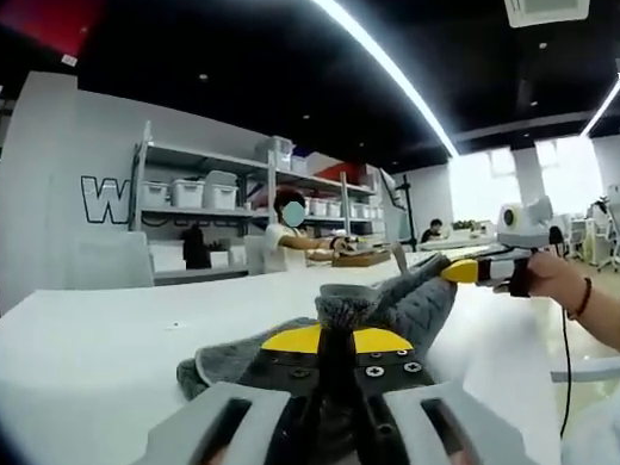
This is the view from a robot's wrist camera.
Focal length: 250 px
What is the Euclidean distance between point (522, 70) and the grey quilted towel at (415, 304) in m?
about 3.970 m

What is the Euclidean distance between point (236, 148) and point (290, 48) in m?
about 1.606 m

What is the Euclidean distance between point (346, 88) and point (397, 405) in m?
about 3.468 m

